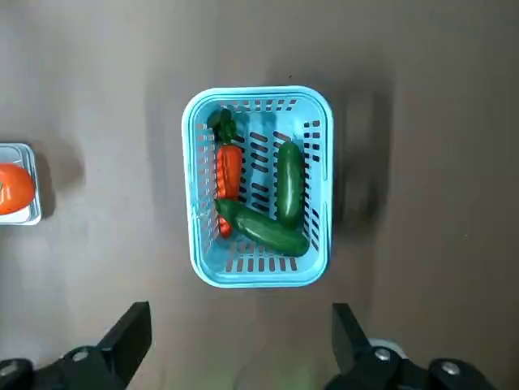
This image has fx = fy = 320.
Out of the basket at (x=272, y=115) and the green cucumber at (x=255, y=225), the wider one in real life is the basket.
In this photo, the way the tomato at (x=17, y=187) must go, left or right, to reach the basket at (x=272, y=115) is right.
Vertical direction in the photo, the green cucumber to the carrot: up.
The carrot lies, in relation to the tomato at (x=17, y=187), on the right side of it in the image.
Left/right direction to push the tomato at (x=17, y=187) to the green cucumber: right.
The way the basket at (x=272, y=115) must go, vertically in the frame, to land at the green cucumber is down.
